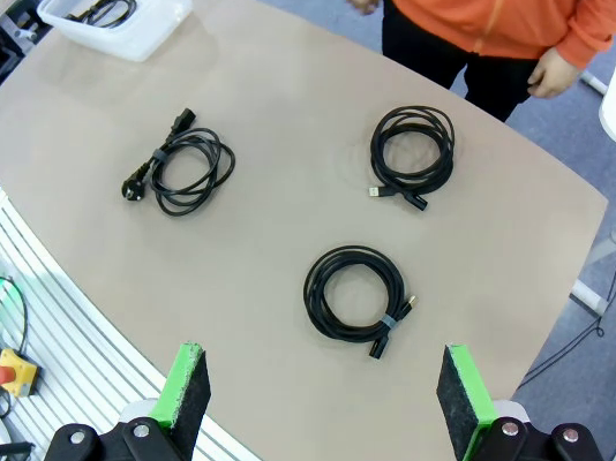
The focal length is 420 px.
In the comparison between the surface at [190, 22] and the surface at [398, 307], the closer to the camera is the surface at [398, 307].
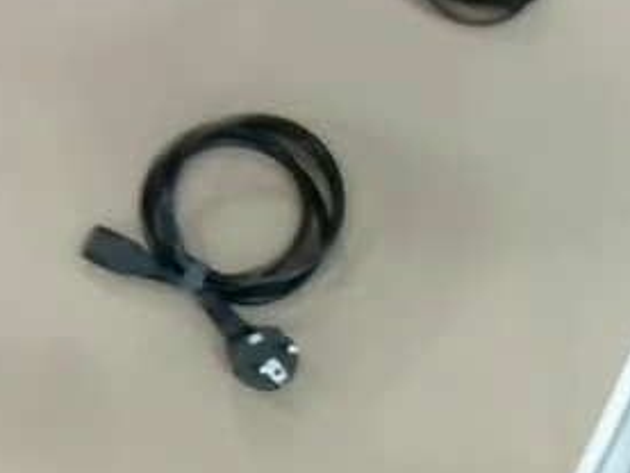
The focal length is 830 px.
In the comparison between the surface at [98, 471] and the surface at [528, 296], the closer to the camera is the surface at [98, 471].
